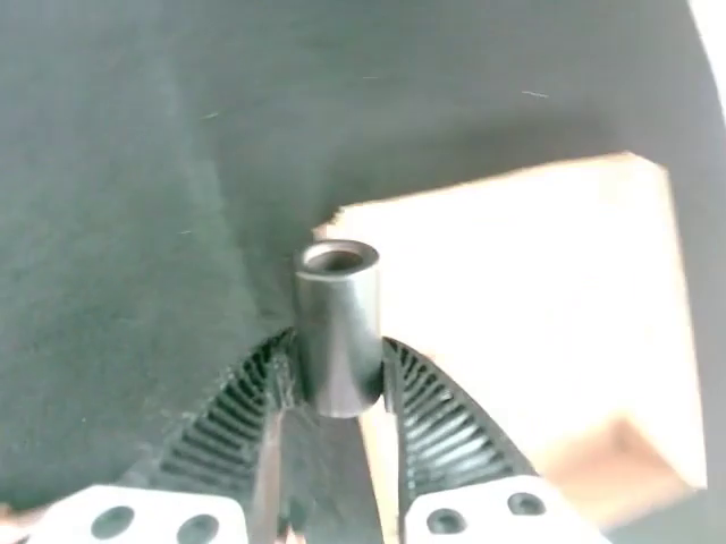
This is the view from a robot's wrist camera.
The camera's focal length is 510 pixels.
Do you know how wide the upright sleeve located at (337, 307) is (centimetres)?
1.9

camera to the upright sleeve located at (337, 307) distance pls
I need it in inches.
4.4

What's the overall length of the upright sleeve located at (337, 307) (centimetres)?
4.3

